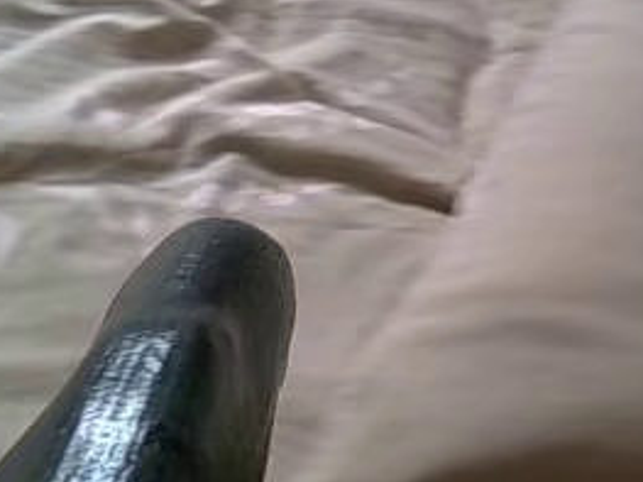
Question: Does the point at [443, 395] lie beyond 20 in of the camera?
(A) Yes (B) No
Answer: B

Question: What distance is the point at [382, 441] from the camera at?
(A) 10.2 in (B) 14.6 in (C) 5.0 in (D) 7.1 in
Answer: A

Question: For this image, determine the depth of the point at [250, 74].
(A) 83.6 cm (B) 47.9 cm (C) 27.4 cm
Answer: B

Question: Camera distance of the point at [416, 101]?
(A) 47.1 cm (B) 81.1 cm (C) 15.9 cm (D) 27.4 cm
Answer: A

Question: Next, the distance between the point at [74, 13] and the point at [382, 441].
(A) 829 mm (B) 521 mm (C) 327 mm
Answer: C

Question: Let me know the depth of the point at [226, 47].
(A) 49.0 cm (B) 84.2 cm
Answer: A

